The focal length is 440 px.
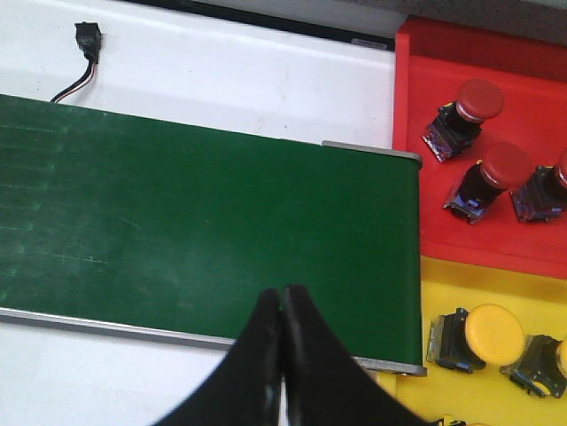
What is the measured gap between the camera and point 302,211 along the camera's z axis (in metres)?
0.31

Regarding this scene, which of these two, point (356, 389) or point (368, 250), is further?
point (368, 250)

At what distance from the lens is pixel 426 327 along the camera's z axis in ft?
1.16

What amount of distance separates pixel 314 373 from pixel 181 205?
24.1cm

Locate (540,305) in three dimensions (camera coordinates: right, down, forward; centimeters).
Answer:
(21.7, 8.6, 36.8)

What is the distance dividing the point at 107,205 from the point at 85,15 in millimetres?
258

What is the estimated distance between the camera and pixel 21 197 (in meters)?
0.29

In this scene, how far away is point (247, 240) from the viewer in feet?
0.97

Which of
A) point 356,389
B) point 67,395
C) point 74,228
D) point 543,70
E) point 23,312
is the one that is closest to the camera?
point 356,389

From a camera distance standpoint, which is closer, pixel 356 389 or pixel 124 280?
pixel 356 389

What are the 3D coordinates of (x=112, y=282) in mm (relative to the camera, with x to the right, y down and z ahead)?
(-106, 50, 276)

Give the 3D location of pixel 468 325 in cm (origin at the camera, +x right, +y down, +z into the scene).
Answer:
(12.0, 7.8, 28.2)

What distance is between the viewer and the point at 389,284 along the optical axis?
0.29 m

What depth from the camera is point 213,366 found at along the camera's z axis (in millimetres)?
327

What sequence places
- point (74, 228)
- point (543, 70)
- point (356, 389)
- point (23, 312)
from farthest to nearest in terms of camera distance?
point (543, 70) → point (74, 228) → point (23, 312) → point (356, 389)

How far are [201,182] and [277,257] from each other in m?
0.08

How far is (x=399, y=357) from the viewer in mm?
276

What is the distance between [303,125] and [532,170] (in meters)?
0.20

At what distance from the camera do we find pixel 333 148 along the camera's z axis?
332 millimetres

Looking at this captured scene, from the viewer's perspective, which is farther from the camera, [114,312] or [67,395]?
[67,395]

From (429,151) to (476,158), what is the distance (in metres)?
0.05

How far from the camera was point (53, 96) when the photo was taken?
40.6 centimetres

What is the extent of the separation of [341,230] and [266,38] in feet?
0.83
